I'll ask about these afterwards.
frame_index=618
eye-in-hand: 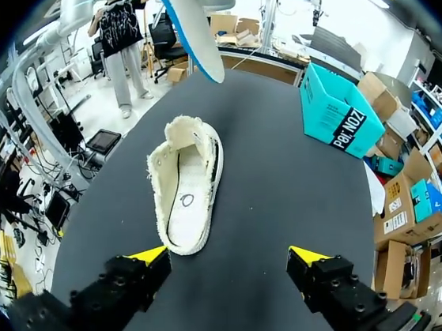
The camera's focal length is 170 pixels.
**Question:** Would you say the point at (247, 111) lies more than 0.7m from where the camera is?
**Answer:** no

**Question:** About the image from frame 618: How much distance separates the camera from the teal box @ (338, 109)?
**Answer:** 0.324m

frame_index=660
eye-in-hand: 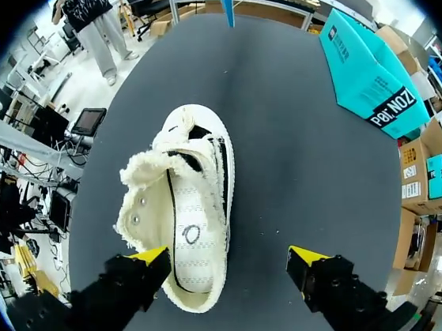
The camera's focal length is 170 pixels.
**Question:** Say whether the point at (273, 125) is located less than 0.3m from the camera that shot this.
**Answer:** yes

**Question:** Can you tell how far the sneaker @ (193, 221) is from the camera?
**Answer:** 0.203m

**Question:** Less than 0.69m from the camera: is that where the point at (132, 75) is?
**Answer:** yes

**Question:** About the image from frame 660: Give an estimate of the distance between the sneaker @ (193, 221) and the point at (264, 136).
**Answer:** 0.161m

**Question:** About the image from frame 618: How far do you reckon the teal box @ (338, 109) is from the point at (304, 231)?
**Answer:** 0.308m

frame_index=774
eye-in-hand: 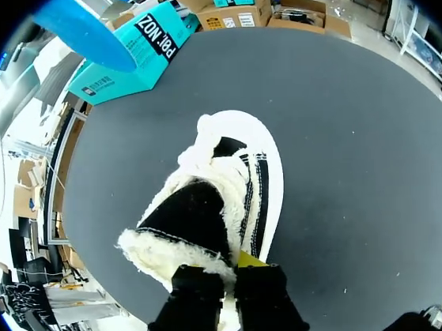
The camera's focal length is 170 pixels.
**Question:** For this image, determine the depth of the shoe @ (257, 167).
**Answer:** 0.181m

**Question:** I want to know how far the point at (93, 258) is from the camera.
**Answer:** 0.257m

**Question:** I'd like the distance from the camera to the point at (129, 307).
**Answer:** 0.195m

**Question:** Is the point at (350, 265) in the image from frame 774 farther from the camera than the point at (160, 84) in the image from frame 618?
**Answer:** no

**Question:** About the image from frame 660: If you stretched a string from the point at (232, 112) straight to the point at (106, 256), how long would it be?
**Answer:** 0.318m

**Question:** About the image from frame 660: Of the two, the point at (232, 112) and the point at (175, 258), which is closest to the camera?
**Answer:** the point at (175, 258)

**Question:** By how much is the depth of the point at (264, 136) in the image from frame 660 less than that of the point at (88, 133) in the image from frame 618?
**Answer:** 1.337m

